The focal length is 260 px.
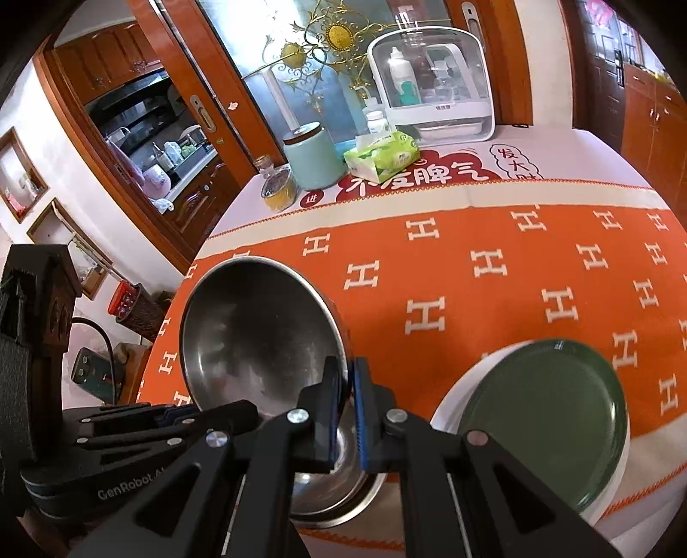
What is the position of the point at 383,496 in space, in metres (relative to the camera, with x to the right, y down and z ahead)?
(0.037, 0.190, 0.192)

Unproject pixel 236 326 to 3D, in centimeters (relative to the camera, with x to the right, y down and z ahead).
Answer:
(-7.0, 2.0, 15.9)

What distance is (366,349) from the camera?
11.61 inches

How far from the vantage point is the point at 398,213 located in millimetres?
416

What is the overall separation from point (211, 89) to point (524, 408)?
1.009m

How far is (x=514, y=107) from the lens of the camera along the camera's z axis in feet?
1.548

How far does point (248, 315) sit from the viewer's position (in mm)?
157

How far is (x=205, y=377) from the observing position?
149 mm

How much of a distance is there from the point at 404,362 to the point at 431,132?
20.44 inches

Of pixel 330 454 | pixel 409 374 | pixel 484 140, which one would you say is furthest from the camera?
pixel 484 140

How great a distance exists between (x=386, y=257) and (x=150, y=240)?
1300mm

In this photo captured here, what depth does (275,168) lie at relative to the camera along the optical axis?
75.4cm

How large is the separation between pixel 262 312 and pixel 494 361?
0.694 feet

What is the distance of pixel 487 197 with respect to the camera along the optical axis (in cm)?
37.3

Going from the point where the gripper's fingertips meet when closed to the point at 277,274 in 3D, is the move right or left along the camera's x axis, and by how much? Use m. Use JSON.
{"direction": "left", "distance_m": 0.037}

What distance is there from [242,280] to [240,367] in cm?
6.0

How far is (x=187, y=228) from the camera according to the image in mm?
1297

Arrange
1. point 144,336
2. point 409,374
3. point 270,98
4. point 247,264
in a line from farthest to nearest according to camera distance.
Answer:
point 144,336 > point 270,98 > point 409,374 > point 247,264

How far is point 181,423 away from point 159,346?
44.9cm

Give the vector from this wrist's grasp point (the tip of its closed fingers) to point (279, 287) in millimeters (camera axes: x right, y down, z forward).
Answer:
(-37, -41, 14)

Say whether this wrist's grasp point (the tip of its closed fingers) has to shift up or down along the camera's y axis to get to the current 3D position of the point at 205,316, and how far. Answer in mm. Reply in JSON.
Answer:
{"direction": "up", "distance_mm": 23}

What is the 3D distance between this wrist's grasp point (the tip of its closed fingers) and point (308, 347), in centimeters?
2.9

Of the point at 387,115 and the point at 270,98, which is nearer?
the point at 387,115

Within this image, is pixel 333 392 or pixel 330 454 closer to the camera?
pixel 330 454

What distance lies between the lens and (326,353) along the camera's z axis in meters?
0.139

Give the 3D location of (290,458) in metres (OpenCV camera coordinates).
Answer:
(-0.015, 0.046, 0.062)
